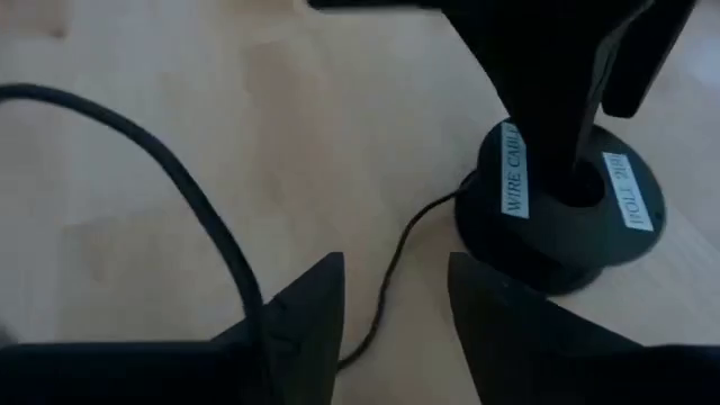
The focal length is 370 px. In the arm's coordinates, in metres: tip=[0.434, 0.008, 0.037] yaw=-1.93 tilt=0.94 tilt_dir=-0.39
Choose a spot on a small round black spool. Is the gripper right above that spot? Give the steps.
Small round black spool: at (554, 249)
Going straight down, the gripper lands at: (386, 304)
Error right in the image ≈ 0.051 m
Error up in the image ≈ 0.009 m
Image right, in the arm's axes = (cos(yaw), sin(yaw)) = (cos(-1.93), sin(-1.93)) = (-0.352, -0.936)
Image up, in the arm's axes = (-sin(yaw), cos(yaw)) = (0.936, -0.352)
Move = error right × image right + error up × image up = 0.051 × (-0.352, -0.936) + 0.009 × (0.936, -0.352) = (-0.010, -0.051) m
New position = tip + move = (0.434, 0.008) + (-0.010, -0.051) = (0.424, -0.043) m
Distance to move = √((-0.010)² + (-0.051)²) = 0.052 m
Lined up (within 0.02 m)? 0.052 ≥ 0.02, so no
